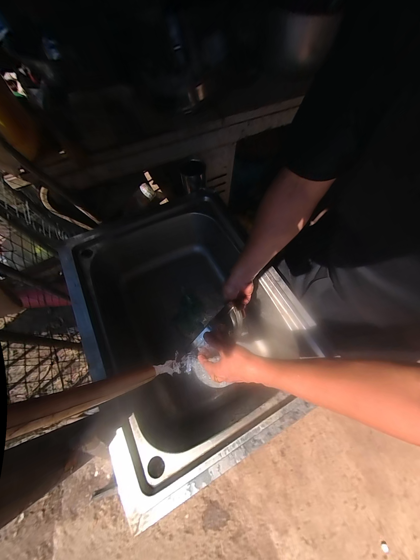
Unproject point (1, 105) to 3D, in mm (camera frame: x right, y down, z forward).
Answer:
(-472, -395, 451)

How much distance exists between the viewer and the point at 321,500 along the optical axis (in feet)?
2.828

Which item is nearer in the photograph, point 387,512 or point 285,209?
point 285,209

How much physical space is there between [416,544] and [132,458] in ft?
4.308

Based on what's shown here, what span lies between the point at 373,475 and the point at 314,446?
272 mm

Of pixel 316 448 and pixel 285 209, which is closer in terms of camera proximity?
pixel 285 209

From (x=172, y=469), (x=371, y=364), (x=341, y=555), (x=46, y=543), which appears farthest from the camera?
(x=46, y=543)

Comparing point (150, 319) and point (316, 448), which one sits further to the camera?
point (316, 448)

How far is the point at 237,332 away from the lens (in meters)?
0.451

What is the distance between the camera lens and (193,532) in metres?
0.815

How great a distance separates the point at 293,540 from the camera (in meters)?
0.811

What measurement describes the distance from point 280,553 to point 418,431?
1134 millimetres

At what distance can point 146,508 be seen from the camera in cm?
33.5

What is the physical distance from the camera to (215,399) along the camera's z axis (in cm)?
53.7

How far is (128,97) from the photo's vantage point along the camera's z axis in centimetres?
65.5

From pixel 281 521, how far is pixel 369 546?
0.354 metres

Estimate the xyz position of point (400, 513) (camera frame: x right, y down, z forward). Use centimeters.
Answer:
(81.3, 100.0, 85.3)

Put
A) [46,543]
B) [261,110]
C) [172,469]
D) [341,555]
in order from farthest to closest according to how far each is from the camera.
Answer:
[46,543]
[341,555]
[261,110]
[172,469]

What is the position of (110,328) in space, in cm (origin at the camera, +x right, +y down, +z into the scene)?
(-30.2, 14.7, 60.3)

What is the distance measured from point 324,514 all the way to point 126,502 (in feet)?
3.296

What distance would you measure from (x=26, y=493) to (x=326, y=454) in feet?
3.810

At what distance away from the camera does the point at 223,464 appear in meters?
0.360

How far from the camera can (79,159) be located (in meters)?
0.519
